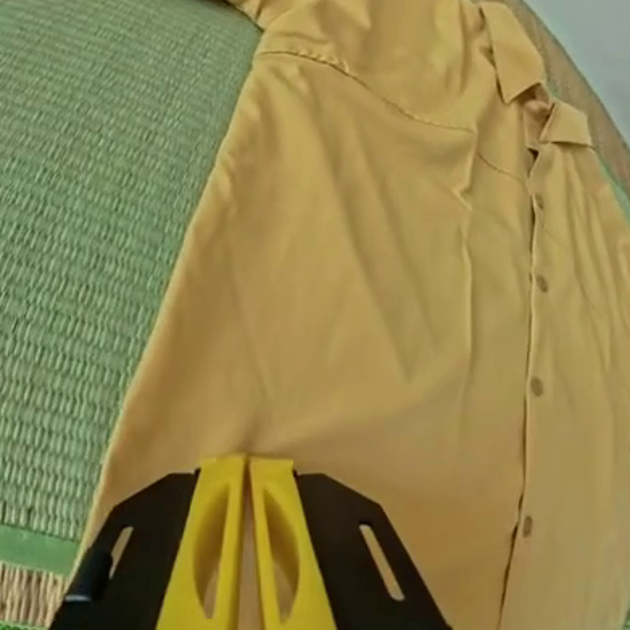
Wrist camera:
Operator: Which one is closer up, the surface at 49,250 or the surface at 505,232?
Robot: The surface at 49,250
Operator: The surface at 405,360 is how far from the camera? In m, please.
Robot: 0.281 m
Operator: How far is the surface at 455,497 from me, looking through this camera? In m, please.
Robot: 0.281 m
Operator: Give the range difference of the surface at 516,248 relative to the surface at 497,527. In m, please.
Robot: 0.125 m
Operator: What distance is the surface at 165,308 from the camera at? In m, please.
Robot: 0.195 m
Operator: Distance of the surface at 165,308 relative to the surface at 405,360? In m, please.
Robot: 0.151 m
